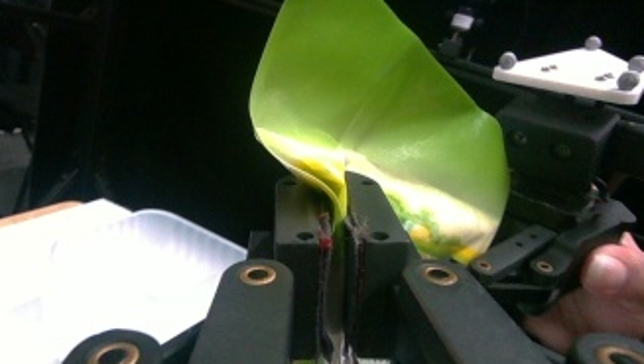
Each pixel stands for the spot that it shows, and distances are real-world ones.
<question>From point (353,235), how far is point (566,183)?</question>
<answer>157 mm</answer>
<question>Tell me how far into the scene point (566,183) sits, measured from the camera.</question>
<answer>Depth: 201 mm.</answer>
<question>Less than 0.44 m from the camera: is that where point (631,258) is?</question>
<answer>Yes</answer>
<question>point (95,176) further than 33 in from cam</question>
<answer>Yes</answer>
